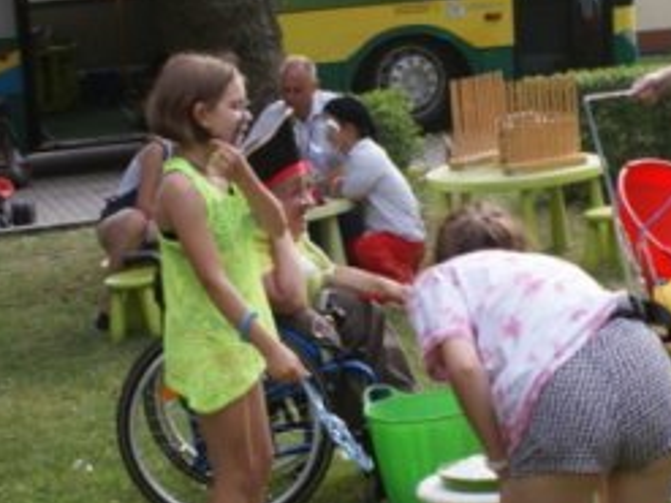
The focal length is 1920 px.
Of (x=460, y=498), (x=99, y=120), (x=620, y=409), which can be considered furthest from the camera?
(x=99, y=120)

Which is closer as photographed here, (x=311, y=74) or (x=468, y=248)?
(x=468, y=248)

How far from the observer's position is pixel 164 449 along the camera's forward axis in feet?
20.9

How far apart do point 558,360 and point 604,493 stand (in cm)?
37

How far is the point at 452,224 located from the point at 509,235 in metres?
0.11

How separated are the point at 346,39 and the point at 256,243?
489 inches

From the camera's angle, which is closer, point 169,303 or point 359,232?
point 169,303

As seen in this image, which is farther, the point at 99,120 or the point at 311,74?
the point at 99,120

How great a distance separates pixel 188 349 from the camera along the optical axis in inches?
198

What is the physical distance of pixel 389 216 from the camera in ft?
28.7

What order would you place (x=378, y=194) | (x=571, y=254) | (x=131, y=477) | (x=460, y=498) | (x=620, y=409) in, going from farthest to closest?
(x=571, y=254)
(x=378, y=194)
(x=131, y=477)
(x=460, y=498)
(x=620, y=409)

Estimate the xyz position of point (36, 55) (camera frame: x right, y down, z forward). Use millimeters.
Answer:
(-2692, -1763, 17647)

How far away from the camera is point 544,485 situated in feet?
11.7

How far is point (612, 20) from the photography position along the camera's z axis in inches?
727

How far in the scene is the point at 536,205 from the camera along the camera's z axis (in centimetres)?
1191

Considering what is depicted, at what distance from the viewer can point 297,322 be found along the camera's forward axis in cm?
616

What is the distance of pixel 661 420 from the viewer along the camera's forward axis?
3565 millimetres

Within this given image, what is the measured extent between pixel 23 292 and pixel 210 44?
1839 millimetres

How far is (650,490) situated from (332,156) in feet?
17.5

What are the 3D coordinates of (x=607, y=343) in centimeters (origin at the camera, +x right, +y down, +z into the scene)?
(50, 17, 355)

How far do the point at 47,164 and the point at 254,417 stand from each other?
44.7ft

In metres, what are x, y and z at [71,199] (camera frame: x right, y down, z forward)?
(-2.13, -0.42, 15.80)

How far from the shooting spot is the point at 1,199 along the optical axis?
14.0 m
